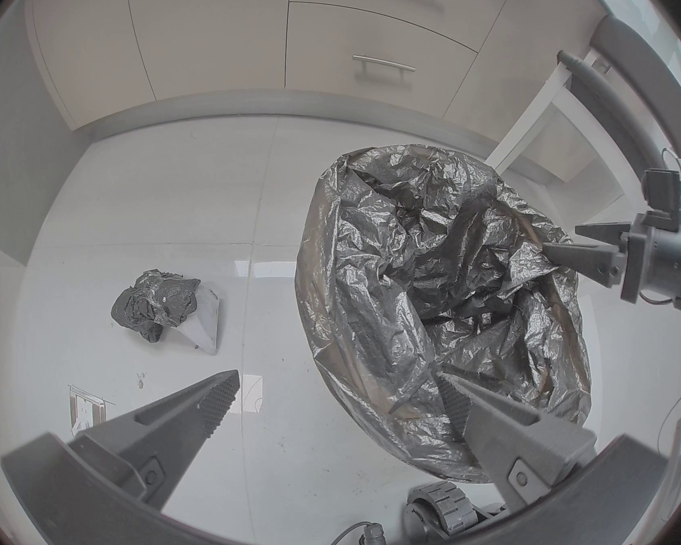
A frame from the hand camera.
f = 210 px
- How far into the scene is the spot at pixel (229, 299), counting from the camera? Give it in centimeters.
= 32.4
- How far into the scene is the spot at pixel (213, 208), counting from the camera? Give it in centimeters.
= 38.3
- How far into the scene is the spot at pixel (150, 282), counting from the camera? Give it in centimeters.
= 23.4
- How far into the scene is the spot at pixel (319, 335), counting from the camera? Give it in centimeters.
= 9.7
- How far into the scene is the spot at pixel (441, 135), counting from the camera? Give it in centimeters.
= 60.7
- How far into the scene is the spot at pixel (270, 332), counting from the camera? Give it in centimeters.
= 31.8
